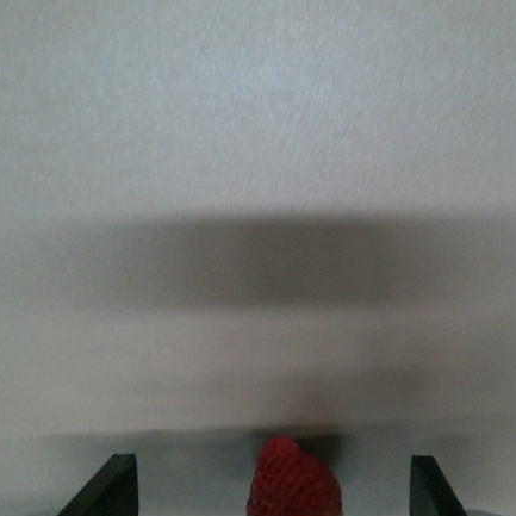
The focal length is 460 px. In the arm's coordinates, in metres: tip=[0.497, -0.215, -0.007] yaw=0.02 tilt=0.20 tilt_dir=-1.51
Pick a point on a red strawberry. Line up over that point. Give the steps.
Red strawberry: at (296, 499)
Going straight down, the gripper lands at: (275, 465)
Gap right in the picture ≈ 0.007 m
Gap up in the picture ≈ 0.006 m, ignoring height (the point only appears below the landing spot because of the viewpoint)
Picture right, in the arm's axes = (cos(yaw), sin(yaw)) = (cos(0.02), sin(0.02)) = (1.000, 0.020)
Picture up, in the arm's axes = (-sin(yaw), cos(yaw)) = (-0.020, 1.000)
Move = gap right × picture right + gap up × picture up = 0.007 × (1.000, 0.020) + 0.006 × (-0.020, 1.000) = (0.007, 0.006) m
Goal = tip + move = (0.497, -0.215) + (0.007, 0.006) = (0.504, -0.209) m
Distance to move = √(0.007² + 0.006²) = 0.009 m
Already lined up (within 0.02 m)? 0.009 < 0.02, so yes
